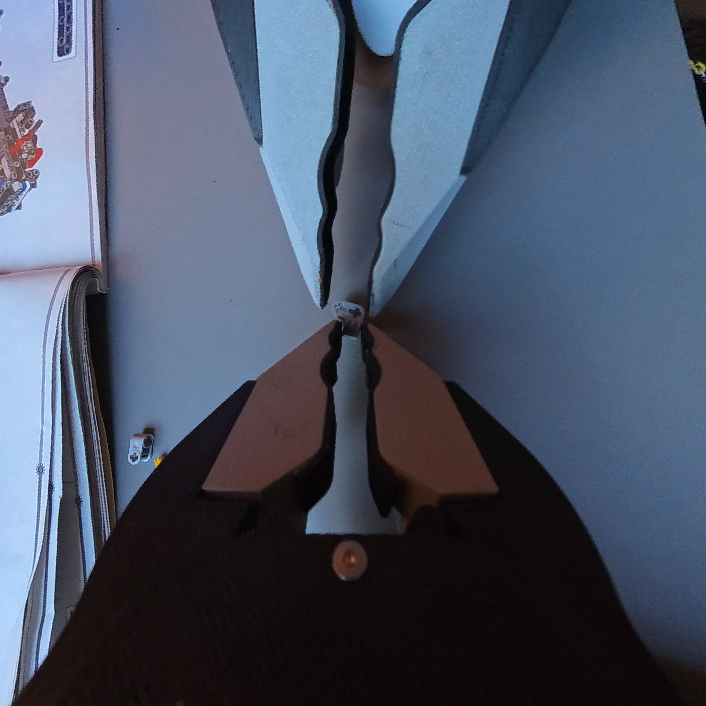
What's the range from the camera to the grey table at [191, 229], in millimetres? A rough figure will do. Don't use digits. Answer: one hundred seventy-four millimetres
Who is nearer to the camera, point [435, 480] or point [474, 230]? Answer: point [435, 480]
How far back from the lens is point [142, 98], in millimetres? A rough figure will do. Don't use digits. Answer: one hundred eighty-six millimetres
